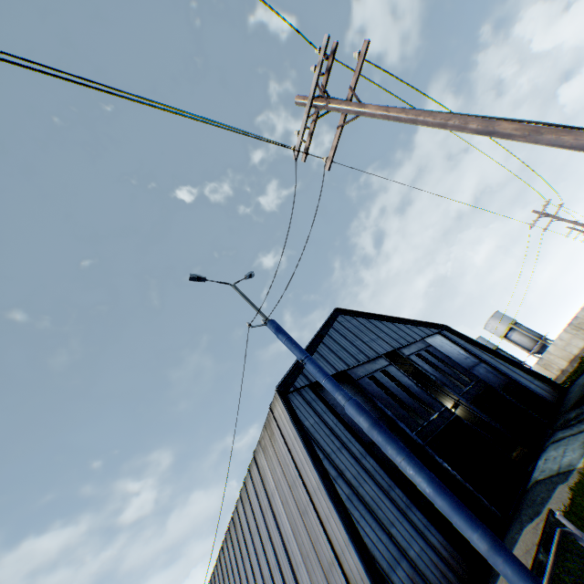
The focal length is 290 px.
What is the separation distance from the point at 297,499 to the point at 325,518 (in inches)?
92.1

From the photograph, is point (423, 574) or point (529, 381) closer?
point (423, 574)

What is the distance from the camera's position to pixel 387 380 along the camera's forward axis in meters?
20.3

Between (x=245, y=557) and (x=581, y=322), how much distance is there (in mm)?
48433

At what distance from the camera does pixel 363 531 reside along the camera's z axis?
11.5 meters

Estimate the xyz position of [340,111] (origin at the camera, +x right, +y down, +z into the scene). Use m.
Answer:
(0.99, -3.64, 5.89)

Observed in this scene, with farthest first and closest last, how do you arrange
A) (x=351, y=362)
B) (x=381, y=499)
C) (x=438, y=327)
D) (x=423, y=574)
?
(x=438, y=327) > (x=351, y=362) > (x=381, y=499) > (x=423, y=574)

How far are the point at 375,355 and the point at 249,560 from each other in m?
15.8

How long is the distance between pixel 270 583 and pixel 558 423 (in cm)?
2059

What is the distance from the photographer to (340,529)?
11297mm

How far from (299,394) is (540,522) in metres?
10.9

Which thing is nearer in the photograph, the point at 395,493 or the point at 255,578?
the point at 395,493

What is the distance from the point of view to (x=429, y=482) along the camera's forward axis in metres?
4.32

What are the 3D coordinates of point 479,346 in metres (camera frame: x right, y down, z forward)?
(19.12, 5.53, 29.77)

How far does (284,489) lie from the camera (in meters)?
15.2

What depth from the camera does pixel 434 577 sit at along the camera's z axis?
10.8 metres

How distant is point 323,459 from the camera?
45.0ft

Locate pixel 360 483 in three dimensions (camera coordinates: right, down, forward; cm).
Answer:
(311, 864, 1320)

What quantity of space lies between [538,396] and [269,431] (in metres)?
22.8

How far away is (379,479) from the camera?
13609 millimetres

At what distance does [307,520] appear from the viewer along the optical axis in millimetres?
13250

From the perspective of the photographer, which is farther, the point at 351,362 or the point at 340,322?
the point at 340,322

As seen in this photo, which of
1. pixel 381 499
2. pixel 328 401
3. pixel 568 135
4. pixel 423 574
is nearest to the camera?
pixel 568 135
